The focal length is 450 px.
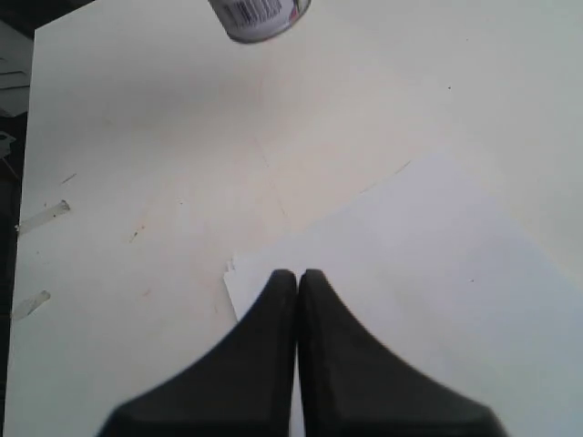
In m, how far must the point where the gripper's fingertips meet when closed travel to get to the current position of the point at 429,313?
0.230

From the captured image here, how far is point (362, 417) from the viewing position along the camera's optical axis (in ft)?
0.173

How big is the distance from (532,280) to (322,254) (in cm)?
15.4

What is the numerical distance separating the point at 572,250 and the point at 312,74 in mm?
316

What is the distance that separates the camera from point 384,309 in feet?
1.096

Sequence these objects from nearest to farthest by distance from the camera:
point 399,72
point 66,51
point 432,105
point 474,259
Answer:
point 474,259 → point 432,105 → point 399,72 → point 66,51

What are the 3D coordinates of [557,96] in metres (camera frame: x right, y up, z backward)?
(0.231, 0.089, -0.392)

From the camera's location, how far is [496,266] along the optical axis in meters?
0.327

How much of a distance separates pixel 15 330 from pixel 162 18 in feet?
1.590

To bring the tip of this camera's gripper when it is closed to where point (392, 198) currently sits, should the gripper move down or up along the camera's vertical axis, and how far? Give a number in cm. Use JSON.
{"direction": "up", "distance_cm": 3.5}

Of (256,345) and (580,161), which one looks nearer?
(256,345)

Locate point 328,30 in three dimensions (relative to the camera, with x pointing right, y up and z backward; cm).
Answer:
(4.6, 20.6, -54.9)

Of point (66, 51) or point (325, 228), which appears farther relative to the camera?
point (66, 51)

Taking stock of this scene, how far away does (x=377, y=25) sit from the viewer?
52.5 centimetres

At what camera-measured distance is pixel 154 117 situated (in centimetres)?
55.9

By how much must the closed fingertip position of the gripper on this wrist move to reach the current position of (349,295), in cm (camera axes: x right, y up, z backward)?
(4.4, -4.1, -22.9)

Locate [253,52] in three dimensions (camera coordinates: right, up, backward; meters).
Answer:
(-0.047, 0.187, -0.572)

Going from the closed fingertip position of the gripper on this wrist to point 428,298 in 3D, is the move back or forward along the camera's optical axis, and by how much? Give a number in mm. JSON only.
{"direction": "forward", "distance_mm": 209}

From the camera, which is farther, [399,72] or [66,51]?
[66,51]

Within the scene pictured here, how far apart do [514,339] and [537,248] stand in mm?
70

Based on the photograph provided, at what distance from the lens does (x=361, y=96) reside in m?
0.468

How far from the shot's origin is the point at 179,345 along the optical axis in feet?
1.221

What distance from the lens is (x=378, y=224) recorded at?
0.375 meters

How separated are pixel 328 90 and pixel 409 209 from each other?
0.181 meters

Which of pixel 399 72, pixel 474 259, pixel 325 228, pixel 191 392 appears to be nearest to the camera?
pixel 191 392

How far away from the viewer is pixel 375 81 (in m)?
0.474

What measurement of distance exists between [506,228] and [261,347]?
12.26 inches
